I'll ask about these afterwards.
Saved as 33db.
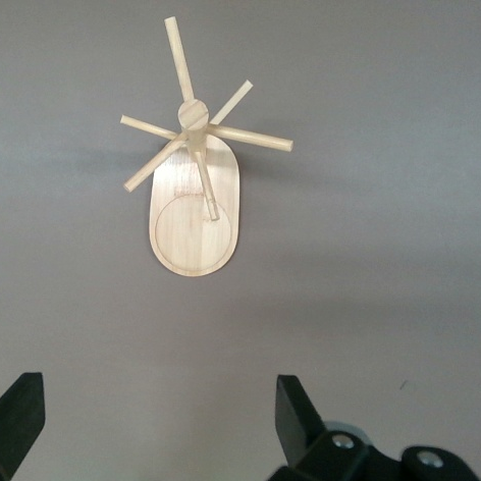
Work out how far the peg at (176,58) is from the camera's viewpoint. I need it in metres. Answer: 0.344 m
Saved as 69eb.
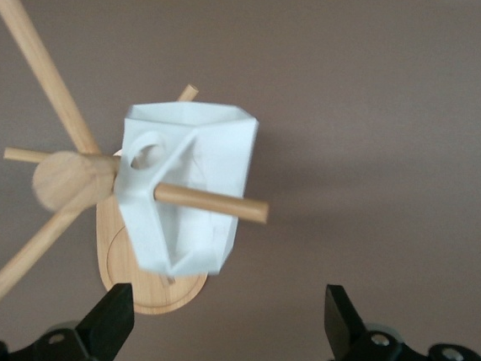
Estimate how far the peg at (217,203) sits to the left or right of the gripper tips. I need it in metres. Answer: left by 0.005 m
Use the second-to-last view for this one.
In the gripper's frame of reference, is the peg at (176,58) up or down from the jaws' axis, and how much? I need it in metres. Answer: up by 0.212 m
